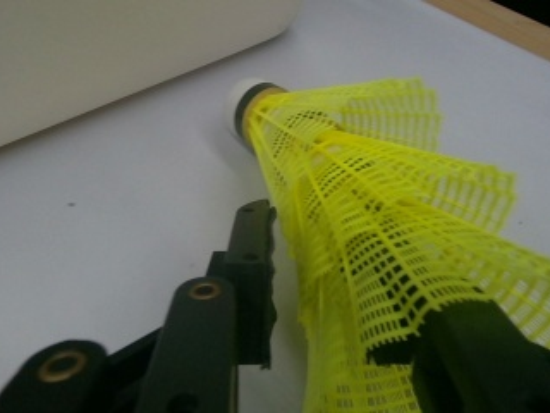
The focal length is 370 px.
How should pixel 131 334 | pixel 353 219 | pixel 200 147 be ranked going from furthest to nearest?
pixel 200 147 > pixel 131 334 > pixel 353 219

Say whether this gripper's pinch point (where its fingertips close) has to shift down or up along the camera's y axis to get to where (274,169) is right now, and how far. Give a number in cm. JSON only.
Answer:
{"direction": "up", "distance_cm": 1.8}

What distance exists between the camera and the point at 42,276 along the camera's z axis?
0.122 metres

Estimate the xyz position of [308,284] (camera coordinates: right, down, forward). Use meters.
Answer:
(0.008, 0.019, 0.089)

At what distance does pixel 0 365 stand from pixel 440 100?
0.213 metres

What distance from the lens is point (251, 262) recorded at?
7.6 cm

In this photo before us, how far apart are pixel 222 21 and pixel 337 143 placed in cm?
9.5

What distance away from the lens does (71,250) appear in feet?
0.420

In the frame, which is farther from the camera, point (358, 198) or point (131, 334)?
point (131, 334)

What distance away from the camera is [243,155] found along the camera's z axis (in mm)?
161

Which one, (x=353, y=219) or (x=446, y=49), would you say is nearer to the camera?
(x=353, y=219)

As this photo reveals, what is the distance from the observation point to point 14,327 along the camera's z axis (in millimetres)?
112

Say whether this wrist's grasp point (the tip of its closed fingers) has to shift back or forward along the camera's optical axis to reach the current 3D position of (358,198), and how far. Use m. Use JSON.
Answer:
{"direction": "back", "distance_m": 0.020}

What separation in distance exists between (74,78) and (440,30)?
0.218 meters

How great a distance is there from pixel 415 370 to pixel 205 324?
0.039m

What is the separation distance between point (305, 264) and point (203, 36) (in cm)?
12.6

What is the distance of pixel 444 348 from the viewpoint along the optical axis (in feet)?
0.193

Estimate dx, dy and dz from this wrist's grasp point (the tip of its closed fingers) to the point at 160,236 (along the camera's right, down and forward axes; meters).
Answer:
(-0.050, 0.004, 0.022)

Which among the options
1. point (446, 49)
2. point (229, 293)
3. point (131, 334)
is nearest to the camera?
point (229, 293)

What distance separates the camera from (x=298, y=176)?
106 mm

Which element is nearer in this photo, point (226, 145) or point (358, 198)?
point (358, 198)

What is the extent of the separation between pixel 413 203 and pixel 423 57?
0.162 m

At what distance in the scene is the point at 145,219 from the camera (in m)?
0.138

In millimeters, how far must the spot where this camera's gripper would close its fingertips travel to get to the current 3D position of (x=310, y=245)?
22

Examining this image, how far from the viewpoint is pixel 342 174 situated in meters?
0.099

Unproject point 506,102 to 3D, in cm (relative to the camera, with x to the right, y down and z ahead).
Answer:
(12.5, -5.6, 20.0)

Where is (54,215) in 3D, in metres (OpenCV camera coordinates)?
(-0.080, 0.003, 0.135)
